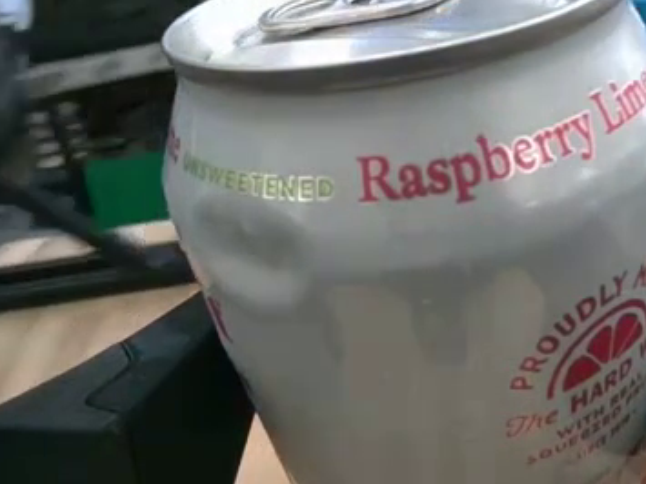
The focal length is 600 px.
how do i move the hand so it points straight at the lid at (397,13), left/right and up/down
1: left 11 mm, up 52 mm
2: left 11 mm, down 52 mm
1
how do i move the hand so it points straight at the can at (426,151), left/right and up/down
1: left 8 mm, down 41 mm
2: left 8 mm, up 41 mm
2
